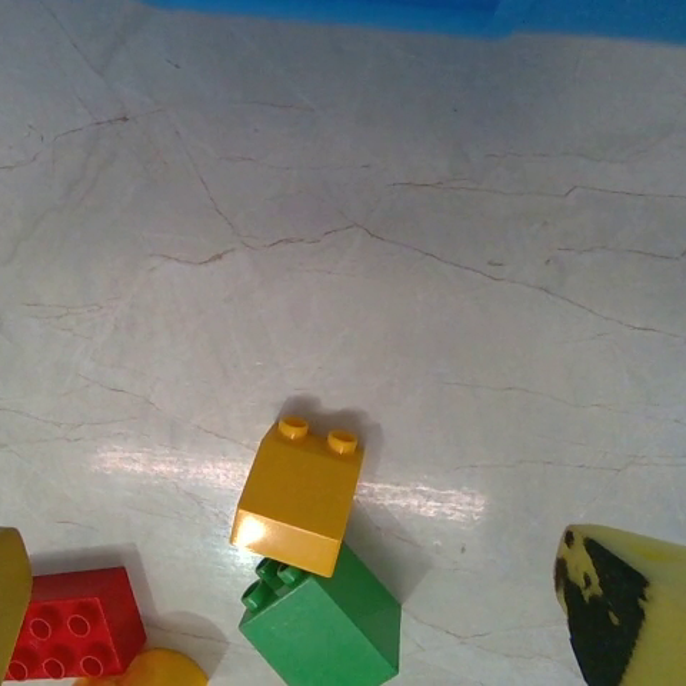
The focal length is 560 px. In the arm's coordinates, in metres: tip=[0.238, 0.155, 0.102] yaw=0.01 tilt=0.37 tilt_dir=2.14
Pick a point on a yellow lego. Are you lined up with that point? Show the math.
Yellow lego: pixel (300, 493)
Where the gripper would land: (348, 412)
Gap right in the picture ≈ -0.012 m
Gap up in the picture ≈ -0.019 m
Picture right, in the arm's axes = (cos(yaw), sin(yaw)) = (cos(0.01), sin(0.01)) = (1.000, 0.010)
Picture up, in the arm's axes = (-sin(yaw), cos(yaw)) = (-0.010, 1.000)
Move = gap right × picture right + gap up × picture up = -0.012 × (1.000, 0.010) + (-0.019) × (-0.010, 1.000) = (-0.012, -0.019) m
Goal = tip + move = (0.238, 0.155) + (-0.012, -0.019) = (0.226, 0.136) m
Distance to move = √((-0.012)² + (-0.019)²) = 0.022 m
Lined up (within 0.02 m)? 0.022 ≥ 0.02, so no
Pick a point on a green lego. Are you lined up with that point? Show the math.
Green lego: pixel (325, 622)
Where the gripper would land: (348, 412)
Gap right in the picture ≈ -0.004 m
Gap up in the picture ≈ -0.056 m
Picture right, in the arm's axes = (cos(yaw), sin(yaw)) = (cos(0.01), sin(0.01)) = (1.000, 0.010)
Picture up, in the arm's axes = (-sin(yaw), cos(yaw)) = (-0.010, 1.000)
Move = gap right × picture right + gap up × picture up = -0.004 × (1.000, 0.010) + (-0.056) × (-0.010, 1.000) = (-0.003, -0.056) m
Goal = tip + move = (0.238, 0.155) + (-0.003, -0.056) = (0.235, 0.099) m
Distance to move = √((-0.003)² + (-0.056)²) = 0.056 m
Lined up (within 0.02 m)? 0.056 ≥ 0.02, so no
